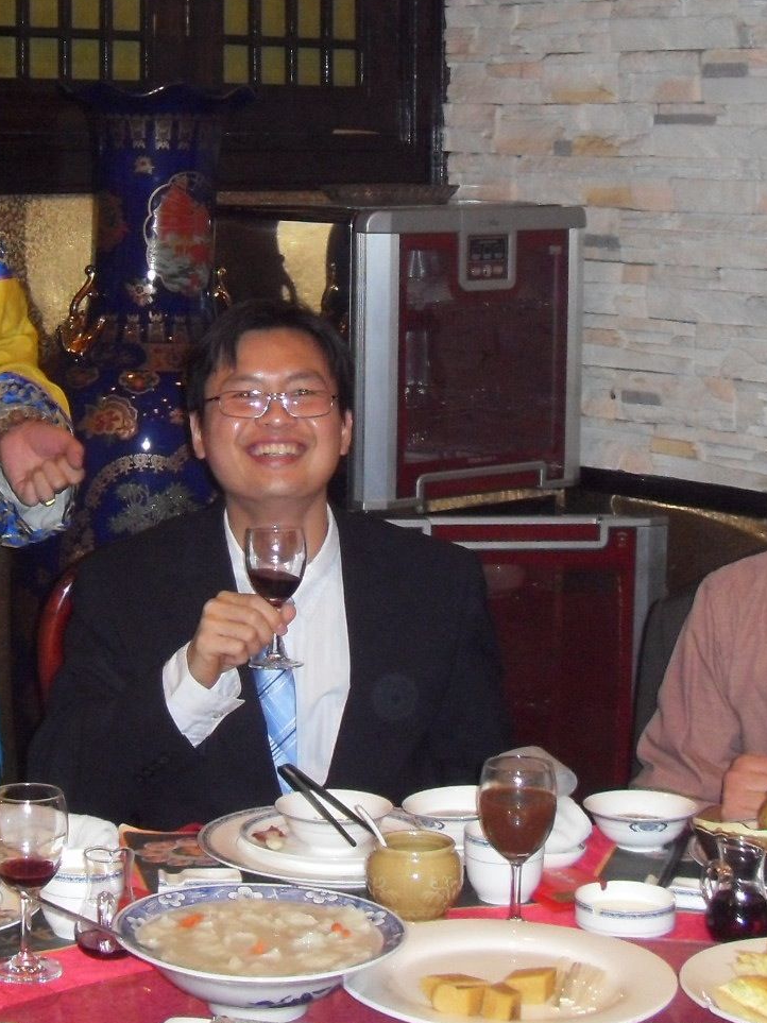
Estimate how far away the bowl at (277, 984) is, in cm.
198.0
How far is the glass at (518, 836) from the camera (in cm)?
219.8
